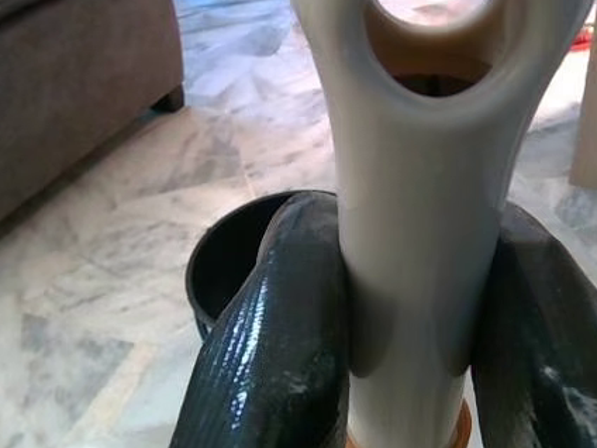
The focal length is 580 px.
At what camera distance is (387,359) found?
82 millimetres

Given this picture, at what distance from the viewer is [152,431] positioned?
994 millimetres

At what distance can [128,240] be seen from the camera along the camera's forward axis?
136.8cm

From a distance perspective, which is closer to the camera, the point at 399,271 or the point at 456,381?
the point at 399,271

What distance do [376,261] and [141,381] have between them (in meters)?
1.080

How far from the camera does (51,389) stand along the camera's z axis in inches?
43.24

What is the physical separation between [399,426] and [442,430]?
0.046 ft

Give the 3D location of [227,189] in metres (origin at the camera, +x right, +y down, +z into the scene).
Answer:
(-0.177, -0.091, 1.449)

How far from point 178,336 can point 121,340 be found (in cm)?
11.2

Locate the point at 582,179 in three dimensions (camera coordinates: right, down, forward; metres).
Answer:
(0.637, -0.099, 1.205)

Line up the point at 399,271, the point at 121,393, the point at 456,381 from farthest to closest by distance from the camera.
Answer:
the point at 121,393, the point at 456,381, the point at 399,271

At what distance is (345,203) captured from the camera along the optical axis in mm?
72

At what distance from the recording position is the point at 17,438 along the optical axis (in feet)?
3.400

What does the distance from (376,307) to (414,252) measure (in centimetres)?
1.1

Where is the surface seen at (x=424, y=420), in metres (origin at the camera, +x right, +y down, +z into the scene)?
(0.021, 0.033, 0.097)

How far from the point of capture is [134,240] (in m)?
1.365

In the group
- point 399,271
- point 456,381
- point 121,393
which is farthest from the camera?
point 121,393

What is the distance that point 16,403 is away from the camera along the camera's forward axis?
42.95 inches

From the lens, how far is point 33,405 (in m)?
1.081

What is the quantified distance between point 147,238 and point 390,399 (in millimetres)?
1323

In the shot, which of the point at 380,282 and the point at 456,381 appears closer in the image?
the point at 380,282
